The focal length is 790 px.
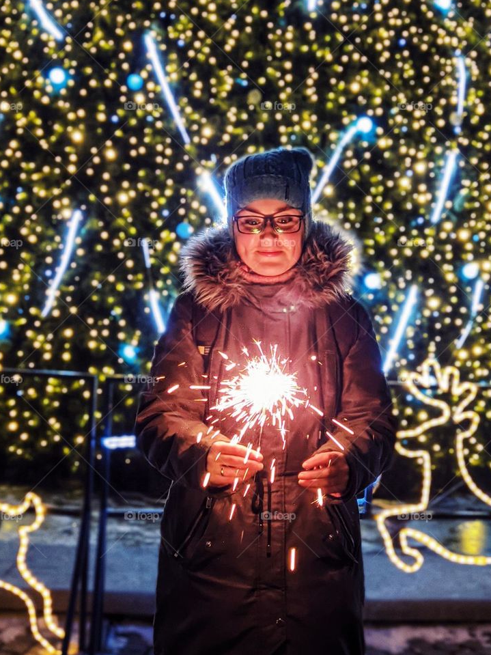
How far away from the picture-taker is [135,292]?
7.05 metres

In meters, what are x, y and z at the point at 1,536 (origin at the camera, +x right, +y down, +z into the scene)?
(-1.89, 1.62, 6.13)

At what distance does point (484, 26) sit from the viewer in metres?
7.22

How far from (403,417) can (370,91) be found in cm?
293

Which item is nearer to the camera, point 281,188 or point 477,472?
point 281,188

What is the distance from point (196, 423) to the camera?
244 cm

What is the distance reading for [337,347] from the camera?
8.50 ft

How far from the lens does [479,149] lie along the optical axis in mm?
7147

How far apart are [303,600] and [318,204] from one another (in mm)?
5073

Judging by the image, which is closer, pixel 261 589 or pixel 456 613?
pixel 261 589

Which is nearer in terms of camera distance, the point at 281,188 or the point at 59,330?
the point at 281,188

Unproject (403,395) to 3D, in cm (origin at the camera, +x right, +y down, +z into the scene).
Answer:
(142, 61, 701)

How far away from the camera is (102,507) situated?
428 centimetres

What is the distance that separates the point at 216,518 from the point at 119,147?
522 centimetres

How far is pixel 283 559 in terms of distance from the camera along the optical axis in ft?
7.75

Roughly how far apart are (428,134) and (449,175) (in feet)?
1.36

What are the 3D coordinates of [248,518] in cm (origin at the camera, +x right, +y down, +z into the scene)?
(1, 58, 240)

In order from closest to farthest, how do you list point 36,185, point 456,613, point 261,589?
point 261,589, point 456,613, point 36,185

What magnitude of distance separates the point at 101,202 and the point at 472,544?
14.0 feet

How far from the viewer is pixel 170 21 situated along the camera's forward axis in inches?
277

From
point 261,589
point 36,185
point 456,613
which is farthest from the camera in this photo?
point 36,185

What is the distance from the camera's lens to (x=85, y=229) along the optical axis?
7047 mm

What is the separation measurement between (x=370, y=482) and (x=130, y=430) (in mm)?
4921
